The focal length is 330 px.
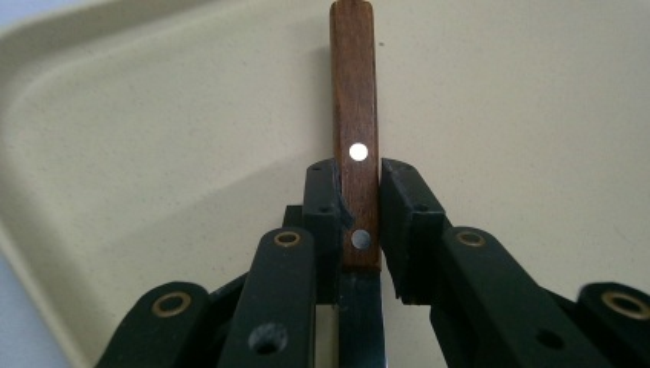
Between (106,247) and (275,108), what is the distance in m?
0.071

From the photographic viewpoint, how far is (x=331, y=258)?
75mm

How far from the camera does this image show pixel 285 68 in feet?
0.430

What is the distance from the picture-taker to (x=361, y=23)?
9.9 centimetres

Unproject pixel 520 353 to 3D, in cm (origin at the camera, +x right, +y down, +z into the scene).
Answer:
(2.7, 2.3, 4.5)

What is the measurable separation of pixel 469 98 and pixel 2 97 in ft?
0.566

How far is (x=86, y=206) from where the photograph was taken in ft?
0.321

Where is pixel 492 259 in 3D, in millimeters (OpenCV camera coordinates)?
(33, 15, 65)

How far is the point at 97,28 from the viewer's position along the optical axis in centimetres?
10.8

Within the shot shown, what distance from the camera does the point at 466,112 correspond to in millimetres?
152

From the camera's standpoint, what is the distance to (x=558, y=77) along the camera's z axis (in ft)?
0.587

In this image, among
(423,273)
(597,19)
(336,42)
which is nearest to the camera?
(423,273)

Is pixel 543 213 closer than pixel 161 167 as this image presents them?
No

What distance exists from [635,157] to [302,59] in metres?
0.183

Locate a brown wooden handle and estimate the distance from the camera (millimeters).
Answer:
(353, 115), 95 millimeters

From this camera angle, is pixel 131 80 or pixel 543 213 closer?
pixel 131 80

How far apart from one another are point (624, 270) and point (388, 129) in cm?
13.1

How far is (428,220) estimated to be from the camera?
0.241 feet
